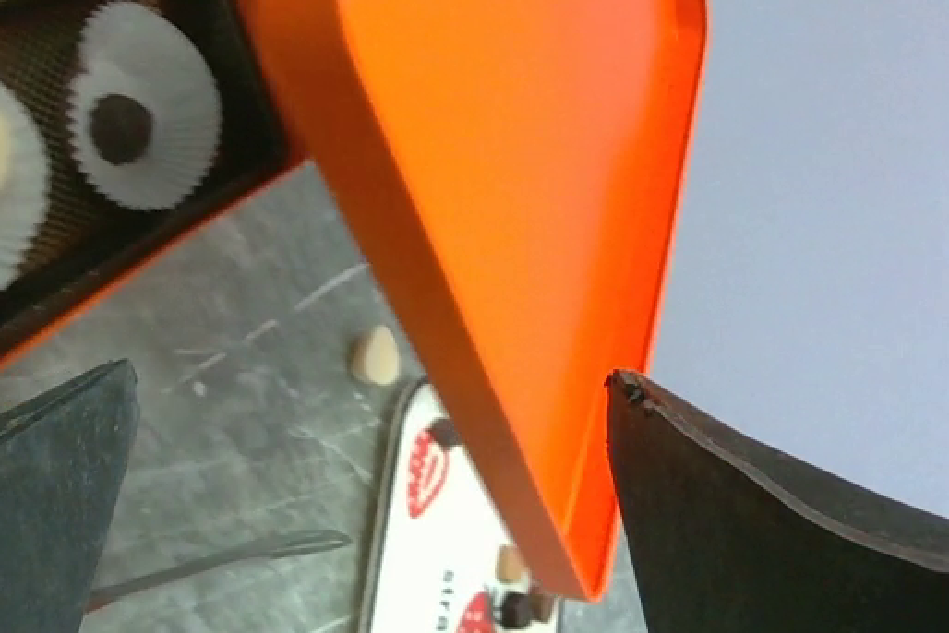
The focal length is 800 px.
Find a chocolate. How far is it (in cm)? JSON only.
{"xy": [122, 122], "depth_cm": 34.0}
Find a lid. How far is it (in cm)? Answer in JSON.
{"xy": [480, 17], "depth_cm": 20.6}
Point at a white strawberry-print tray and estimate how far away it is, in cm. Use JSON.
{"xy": [431, 597], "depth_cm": 52.5}
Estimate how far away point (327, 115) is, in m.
0.125
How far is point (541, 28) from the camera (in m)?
0.243
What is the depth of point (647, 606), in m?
0.123
